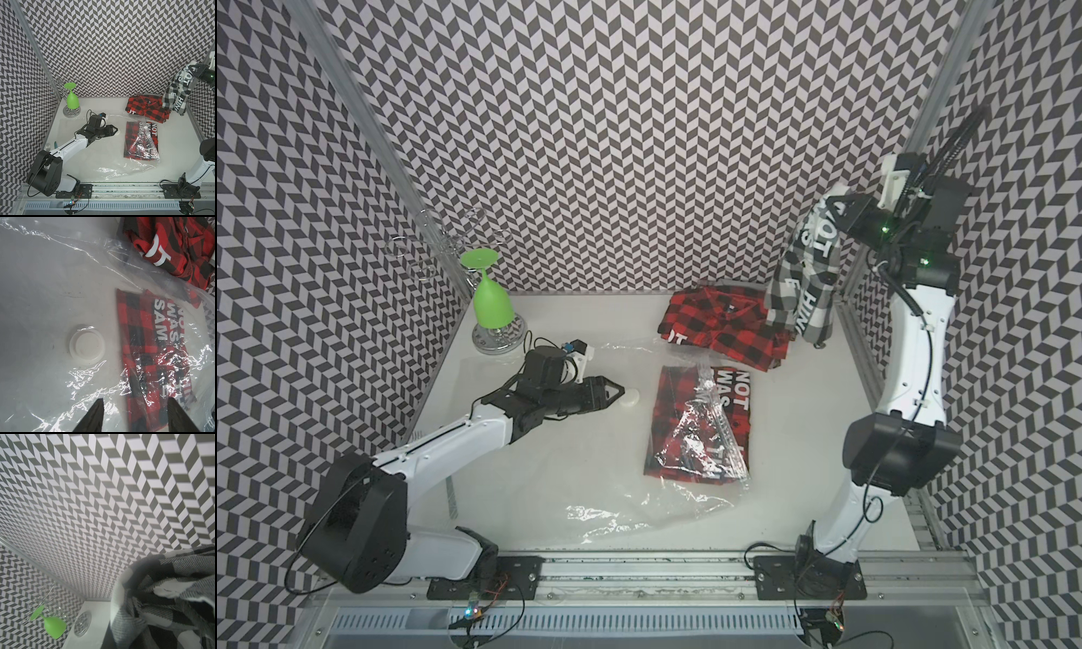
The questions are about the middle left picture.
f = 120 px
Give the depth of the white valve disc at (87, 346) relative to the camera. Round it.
Roughly 0.20 m.
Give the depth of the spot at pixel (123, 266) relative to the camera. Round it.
Roughly 0.26 m.
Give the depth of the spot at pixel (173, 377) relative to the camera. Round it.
Roughly 0.27 m.
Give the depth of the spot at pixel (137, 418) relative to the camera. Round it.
Roughly 0.22 m.
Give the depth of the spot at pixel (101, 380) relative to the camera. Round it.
Roughly 0.20 m.
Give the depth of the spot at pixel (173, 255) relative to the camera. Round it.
Roughly 0.25 m.
